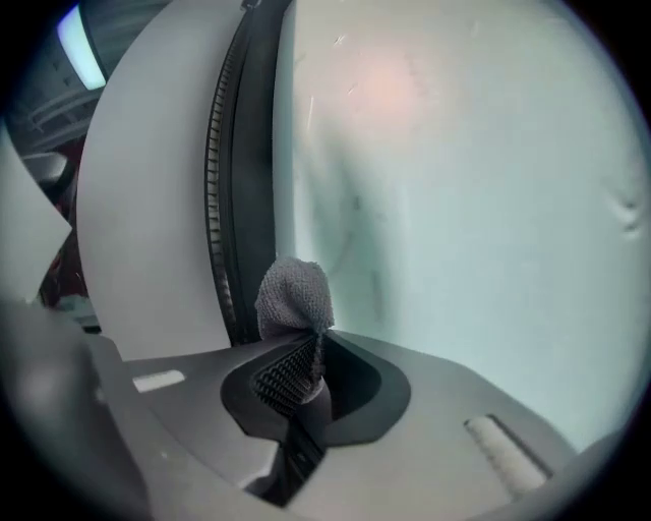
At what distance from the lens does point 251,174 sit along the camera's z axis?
17.5cm

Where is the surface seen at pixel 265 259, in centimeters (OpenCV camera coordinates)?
(-8.2, 0.4, 21.2)

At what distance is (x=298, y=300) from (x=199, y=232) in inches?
9.43

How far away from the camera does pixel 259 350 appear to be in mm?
69

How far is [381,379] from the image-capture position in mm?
51

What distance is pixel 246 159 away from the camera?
0.17 metres

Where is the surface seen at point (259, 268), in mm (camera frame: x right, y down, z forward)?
(-91, 15, 210)

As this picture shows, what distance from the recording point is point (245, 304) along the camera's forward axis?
21.2 centimetres

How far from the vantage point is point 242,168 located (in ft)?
0.55

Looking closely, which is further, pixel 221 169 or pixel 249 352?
pixel 221 169

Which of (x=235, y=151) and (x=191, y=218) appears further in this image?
(x=191, y=218)

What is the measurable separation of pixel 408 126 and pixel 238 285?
0.781 ft

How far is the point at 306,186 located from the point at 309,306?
0.10m

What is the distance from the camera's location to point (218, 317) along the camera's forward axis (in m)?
0.26

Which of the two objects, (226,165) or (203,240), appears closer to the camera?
(226,165)

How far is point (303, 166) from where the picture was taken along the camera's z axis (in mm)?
130

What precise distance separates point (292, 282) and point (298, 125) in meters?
0.15

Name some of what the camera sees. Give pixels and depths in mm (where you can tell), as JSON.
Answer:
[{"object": "window glass", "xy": [458, 205]}, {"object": "grey cloth", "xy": [296, 296], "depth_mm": 99}]
